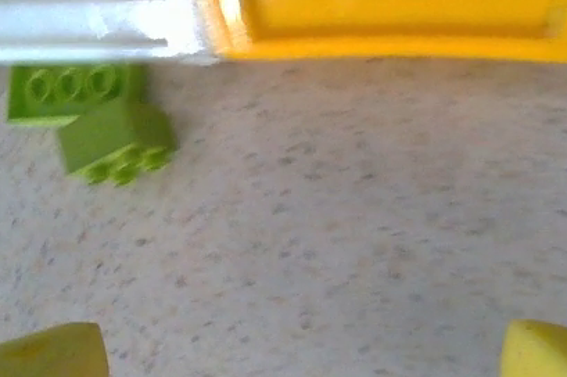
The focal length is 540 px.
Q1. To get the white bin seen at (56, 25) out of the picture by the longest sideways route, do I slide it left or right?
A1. right

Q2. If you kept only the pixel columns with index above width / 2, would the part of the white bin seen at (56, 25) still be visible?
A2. no

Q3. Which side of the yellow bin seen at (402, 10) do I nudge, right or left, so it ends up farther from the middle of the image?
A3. left

